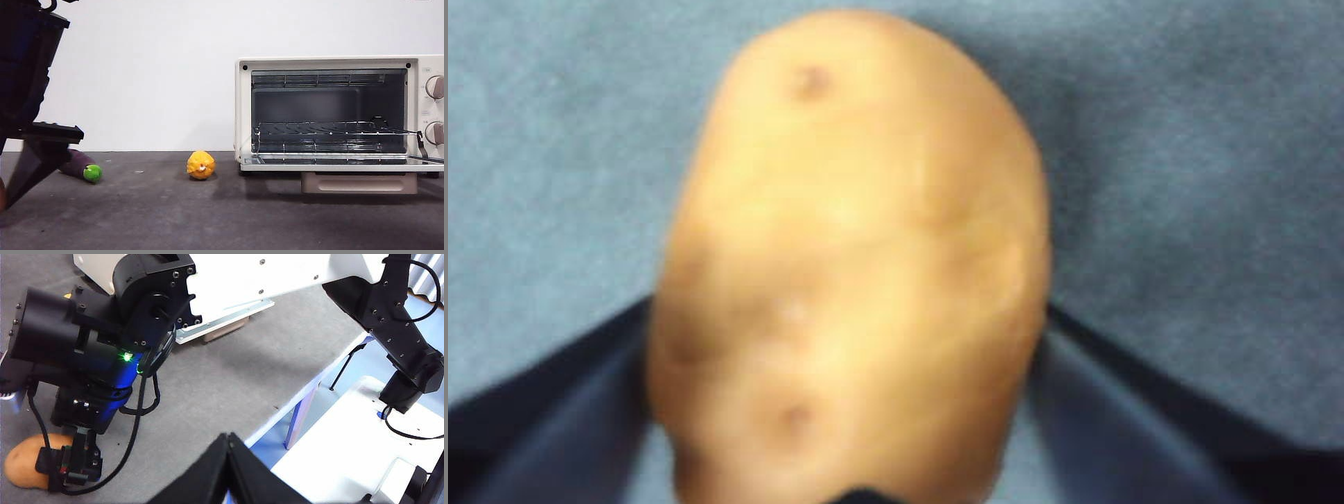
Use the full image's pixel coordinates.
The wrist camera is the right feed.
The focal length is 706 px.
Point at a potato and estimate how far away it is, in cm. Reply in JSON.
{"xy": [859, 205], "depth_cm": 8.6}
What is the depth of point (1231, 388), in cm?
13.2
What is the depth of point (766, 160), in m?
0.090
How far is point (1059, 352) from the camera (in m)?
0.112
